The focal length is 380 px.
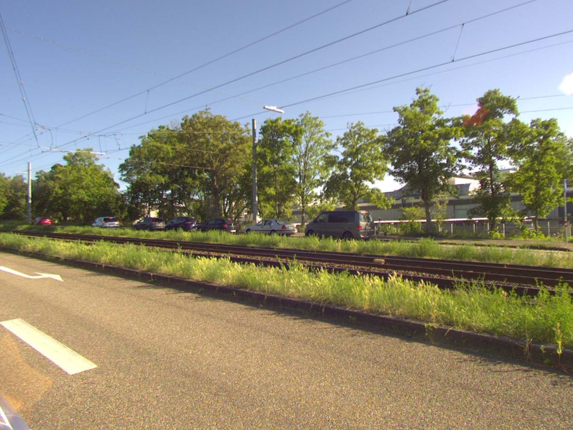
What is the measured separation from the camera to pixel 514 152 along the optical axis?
24.1 meters

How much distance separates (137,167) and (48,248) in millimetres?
42705

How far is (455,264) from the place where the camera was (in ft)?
38.1

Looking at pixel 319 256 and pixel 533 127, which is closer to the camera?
pixel 319 256

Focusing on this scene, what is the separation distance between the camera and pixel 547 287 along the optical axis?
739 centimetres

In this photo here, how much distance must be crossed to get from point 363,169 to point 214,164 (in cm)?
1682

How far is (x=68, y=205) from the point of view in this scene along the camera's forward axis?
76.4 m

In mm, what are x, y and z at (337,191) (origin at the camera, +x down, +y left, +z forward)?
(-2054, -4678, 34498)

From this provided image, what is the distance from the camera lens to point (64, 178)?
63.3m

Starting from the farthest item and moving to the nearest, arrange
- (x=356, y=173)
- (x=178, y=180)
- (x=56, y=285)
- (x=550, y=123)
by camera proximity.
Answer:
(x=178, y=180) > (x=356, y=173) > (x=550, y=123) > (x=56, y=285)

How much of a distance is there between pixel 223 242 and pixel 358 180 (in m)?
15.7

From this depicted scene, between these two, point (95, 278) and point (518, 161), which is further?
point (518, 161)

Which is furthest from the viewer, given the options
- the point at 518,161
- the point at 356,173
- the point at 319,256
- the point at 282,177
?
the point at 282,177

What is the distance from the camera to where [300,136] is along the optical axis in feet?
122

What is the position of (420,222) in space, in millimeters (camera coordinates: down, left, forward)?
(570, -11358, 31888)

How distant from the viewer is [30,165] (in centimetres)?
6918

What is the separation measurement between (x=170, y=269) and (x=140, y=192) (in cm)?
5303

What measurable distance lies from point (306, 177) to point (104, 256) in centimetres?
3230

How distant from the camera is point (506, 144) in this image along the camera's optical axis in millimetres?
27970

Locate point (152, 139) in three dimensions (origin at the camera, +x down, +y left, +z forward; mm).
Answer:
(-9526, 17322, 49662)

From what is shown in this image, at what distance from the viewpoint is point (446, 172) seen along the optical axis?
2430 cm

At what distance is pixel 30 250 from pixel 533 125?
28471mm

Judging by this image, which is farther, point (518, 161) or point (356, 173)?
point (356, 173)
